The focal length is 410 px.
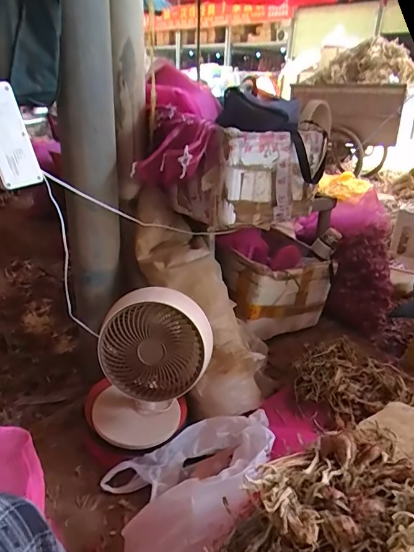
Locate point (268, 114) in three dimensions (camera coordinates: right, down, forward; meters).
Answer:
(0.162, -0.429, 1.082)

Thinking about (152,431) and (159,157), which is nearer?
(152,431)

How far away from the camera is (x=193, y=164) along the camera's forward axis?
1.017 m

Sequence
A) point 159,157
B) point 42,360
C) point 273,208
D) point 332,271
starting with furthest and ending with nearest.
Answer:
point 332,271 > point 42,360 > point 273,208 > point 159,157

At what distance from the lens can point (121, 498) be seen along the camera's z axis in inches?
36.06

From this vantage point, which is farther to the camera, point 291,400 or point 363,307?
point 363,307

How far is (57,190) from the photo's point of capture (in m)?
0.956

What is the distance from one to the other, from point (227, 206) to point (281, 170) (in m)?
0.212

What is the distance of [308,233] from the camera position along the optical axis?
1836 millimetres

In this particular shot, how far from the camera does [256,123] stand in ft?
3.547

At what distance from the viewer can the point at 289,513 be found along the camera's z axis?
501mm

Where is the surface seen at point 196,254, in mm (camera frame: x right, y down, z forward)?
(-32, -63, 1190)

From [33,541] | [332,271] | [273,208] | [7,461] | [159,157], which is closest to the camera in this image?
[33,541]

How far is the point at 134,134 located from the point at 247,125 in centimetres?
34.9

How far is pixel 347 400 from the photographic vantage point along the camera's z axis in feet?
3.657

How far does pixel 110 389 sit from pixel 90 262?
1.178 feet

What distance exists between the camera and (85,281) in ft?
3.885

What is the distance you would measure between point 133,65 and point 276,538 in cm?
118.4

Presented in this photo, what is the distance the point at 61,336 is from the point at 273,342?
2.672ft

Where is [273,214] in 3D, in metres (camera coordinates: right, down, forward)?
(0.199, -0.183, 1.218)

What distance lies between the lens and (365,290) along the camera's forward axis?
1720 millimetres

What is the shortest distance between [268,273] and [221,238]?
205mm

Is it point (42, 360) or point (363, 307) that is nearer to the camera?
point (42, 360)
